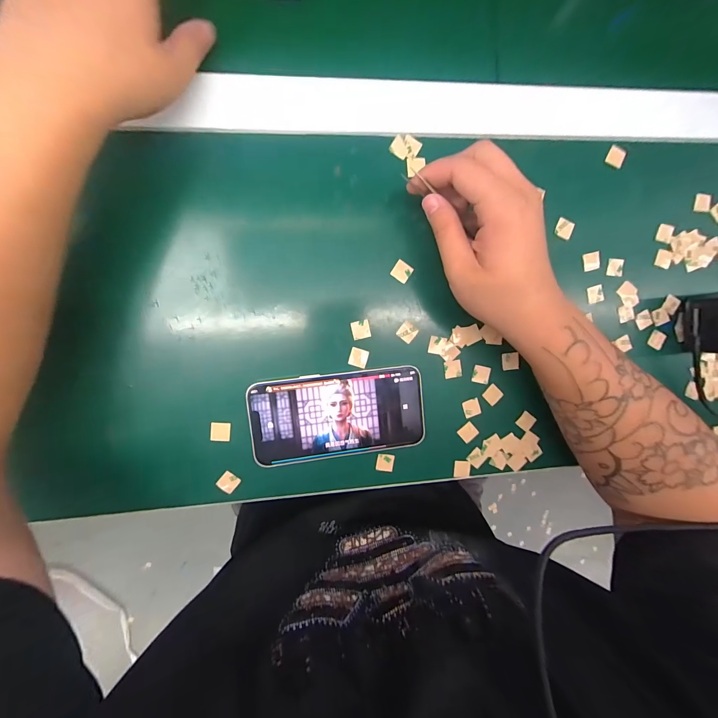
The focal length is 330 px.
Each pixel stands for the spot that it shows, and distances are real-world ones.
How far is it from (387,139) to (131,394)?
297mm

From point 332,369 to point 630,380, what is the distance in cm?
22.6

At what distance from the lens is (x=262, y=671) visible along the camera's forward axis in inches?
6.65

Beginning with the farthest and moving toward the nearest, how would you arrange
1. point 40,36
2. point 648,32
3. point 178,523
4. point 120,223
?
point 178,523 > point 648,32 > point 120,223 > point 40,36

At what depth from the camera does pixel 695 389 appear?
317 mm

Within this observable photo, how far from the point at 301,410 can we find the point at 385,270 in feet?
0.448

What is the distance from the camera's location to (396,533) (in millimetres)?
293

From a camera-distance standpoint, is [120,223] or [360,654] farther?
[120,223]

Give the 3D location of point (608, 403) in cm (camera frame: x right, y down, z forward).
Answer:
(18.7, 3.3, 24.5)

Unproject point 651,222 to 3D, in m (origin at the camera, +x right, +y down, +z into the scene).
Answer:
(0.278, -0.130, 0.312)

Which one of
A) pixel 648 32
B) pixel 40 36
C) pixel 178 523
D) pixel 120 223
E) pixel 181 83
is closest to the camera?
pixel 40 36

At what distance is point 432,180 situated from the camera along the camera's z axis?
0.730 feet

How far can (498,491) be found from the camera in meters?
1.155

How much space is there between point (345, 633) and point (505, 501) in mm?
1134

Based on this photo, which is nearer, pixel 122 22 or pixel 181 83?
pixel 122 22

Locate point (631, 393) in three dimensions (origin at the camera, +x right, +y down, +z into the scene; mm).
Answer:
(201, 25, 241)

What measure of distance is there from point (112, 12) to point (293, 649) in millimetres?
372

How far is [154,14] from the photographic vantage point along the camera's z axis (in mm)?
197

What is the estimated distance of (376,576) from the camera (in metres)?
0.260

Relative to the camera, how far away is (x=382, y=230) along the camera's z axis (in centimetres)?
27.4

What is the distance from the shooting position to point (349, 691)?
0.166 meters

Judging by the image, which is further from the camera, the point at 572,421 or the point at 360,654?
the point at 572,421

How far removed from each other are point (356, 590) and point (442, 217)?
0.917 ft
